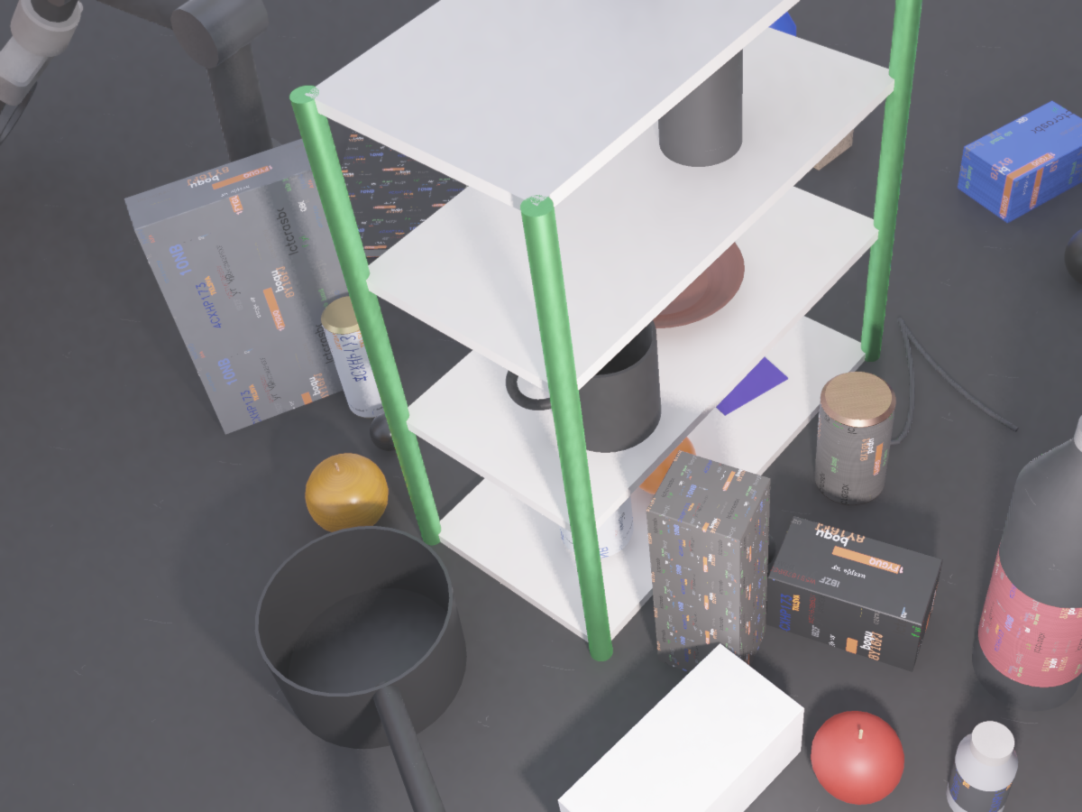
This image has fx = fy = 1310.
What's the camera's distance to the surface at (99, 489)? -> 1360 mm
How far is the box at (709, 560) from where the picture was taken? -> 1000 mm
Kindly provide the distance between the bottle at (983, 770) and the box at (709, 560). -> 253 mm
